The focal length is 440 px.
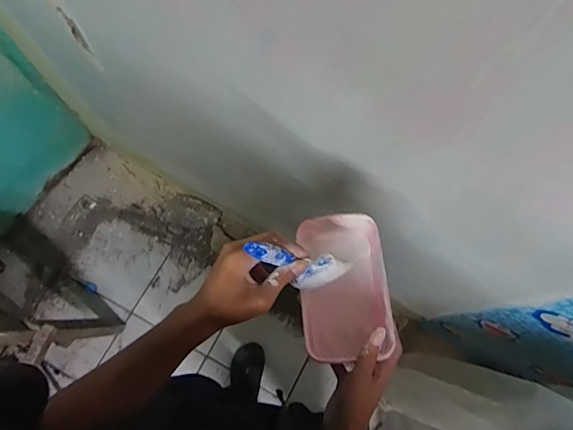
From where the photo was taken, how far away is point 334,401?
0.528 m

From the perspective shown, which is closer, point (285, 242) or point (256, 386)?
point (285, 242)

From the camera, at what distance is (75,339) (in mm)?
1290

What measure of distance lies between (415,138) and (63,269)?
142.9 cm

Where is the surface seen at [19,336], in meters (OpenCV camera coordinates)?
(-0.627, 0.284, 1.031)

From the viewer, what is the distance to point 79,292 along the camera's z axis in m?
1.543

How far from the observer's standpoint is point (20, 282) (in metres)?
1.549

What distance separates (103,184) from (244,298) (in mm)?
1414

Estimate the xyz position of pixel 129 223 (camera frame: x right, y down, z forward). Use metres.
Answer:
(-0.583, 0.033, 1.630)

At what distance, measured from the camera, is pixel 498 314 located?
99.6 centimetres

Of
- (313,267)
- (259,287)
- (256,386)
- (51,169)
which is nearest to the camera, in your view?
(259,287)

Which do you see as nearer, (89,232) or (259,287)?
(259,287)

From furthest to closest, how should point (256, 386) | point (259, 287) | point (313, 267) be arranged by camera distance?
1. point (256, 386)
2. point (313, 267)
3. point (259, 287)

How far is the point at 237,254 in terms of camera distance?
45.0 centimetres

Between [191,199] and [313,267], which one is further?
[191,199]

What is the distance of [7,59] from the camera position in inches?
46.34

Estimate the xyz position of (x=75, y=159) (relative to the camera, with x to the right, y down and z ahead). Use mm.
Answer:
(-798, -212, 1666)

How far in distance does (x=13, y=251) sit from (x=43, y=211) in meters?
0.176

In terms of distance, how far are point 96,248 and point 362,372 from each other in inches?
53.12

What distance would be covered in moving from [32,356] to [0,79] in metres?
0.741

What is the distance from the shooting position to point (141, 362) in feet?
1.545

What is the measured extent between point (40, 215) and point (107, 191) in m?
0.252

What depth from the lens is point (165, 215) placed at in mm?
1632
